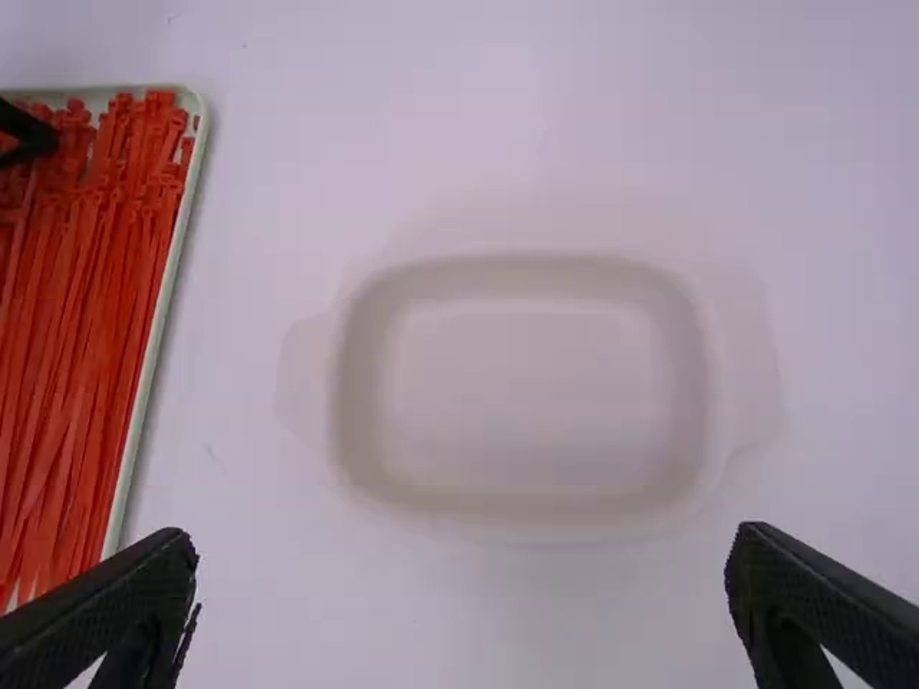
The off-center distance of the empty dish @ [524, 389] from the gripper centerline is 3.3 centimeters to the right.
The axial distance from the jaws to the empty dish @ [524, 389] is 19.8 centimeters.
